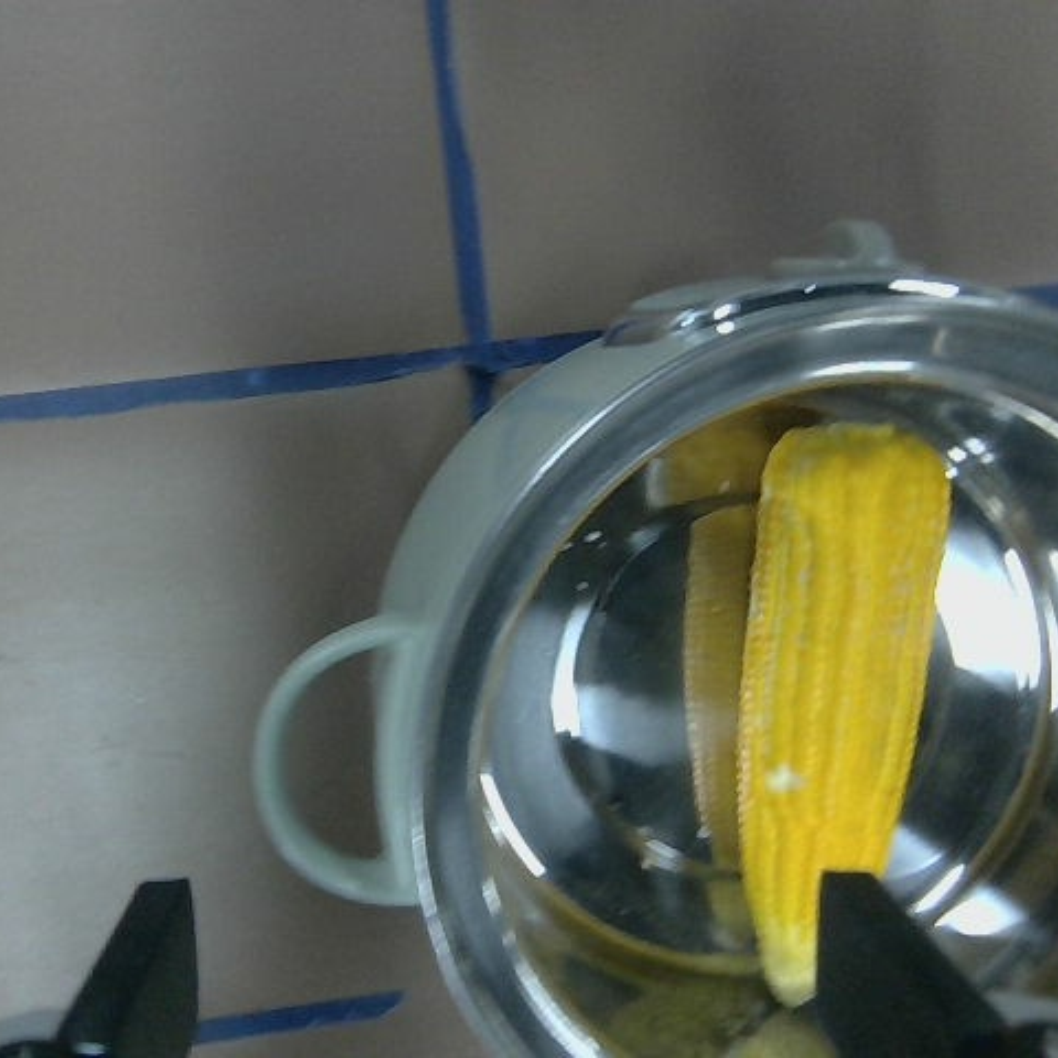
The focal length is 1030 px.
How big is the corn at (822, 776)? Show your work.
True size ≈ 17.7 cm
Edge pixels: (797, 1003), (863, 427)
Size in pixels = √((863 - 797)² + (1003 - 427)²) = 580 px
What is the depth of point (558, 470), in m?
0.24
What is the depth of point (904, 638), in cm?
29.5
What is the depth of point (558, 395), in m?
0.28
